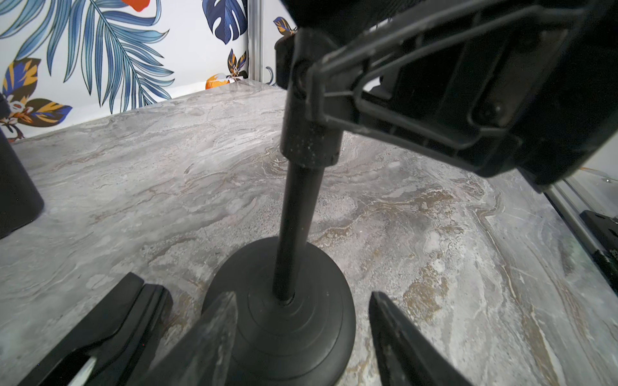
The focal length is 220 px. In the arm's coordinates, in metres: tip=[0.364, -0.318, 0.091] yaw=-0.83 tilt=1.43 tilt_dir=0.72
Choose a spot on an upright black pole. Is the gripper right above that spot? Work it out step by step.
Upright black pole: at (299, 213)
Where the gripper would land: (291, 364)
Error right in the picture ≈ -0.006 m, ignoring height (the point only appears right of the landing spot because of the viewpoint)
Error up in the picture ≈ 0.025 m
Picture right, in the arm's axes = (cos(yaw), sin(yaw)) = (cos(-0.83), sin(-0.83)) = (0.675, -0.738)
Picture up, in the arm's axes = (-sin(yaw), cos(yaw)) = (0.738, 0.675)
Move = error right × picture right + error up × picture up = -0.006 × (0.675, -0.738) + 0.025 × (0.738, 0.675) = (0.014, 0.021) m
Target = tip + move = (0.364, -0.318) + (0.014, 0.021) = (0.378, -0.297) m
Length of the move = √(0.014² + 0.021²) = 0.025 m
Lined up (within 0.02 m)? 0.025 ≥ 0.02, so no
